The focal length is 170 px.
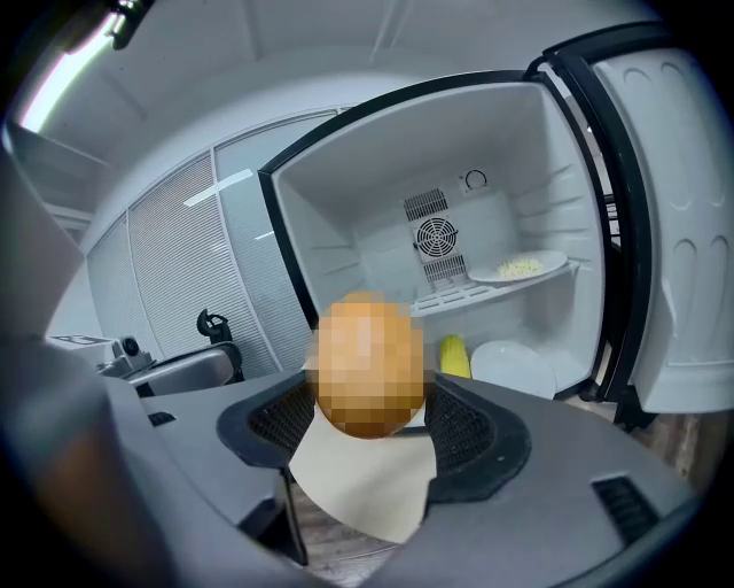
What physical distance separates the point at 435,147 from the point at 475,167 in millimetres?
130

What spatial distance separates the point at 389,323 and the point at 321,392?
4.6 cm

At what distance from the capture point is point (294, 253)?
205 mm

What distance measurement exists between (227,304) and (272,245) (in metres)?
0.551

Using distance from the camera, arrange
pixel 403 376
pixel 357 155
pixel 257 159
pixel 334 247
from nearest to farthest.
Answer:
pixel 403 376
pixel 357 155
pixel 334 247
pixel 257 159

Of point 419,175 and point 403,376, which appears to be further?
point 419,175

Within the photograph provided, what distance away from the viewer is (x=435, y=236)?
334 mm

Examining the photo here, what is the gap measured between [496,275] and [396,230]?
0.223 metres

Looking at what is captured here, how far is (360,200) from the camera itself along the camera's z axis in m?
0.345

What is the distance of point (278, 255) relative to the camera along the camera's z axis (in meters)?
1.099

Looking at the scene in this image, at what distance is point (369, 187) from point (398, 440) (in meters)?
0.473

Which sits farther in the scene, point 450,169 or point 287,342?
point 287,342

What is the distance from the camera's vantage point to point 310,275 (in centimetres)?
21.3

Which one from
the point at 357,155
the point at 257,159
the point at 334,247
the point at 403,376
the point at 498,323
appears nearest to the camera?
the point at 403,376

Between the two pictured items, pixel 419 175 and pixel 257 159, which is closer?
pixel 419 175

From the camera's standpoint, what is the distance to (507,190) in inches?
10.30

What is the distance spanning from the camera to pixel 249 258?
41.75 inches

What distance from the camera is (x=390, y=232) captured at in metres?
0.366

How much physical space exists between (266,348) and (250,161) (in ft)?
4.731

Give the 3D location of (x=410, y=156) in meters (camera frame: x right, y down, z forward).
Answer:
(0.067, -0.216, 0.235)

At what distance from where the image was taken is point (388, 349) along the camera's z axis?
0.075m

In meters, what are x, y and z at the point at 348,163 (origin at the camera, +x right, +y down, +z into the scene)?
(-0.028, -0.177, 0.209)

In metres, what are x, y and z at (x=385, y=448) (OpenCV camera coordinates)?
(0.032, 0.281, 0.246)
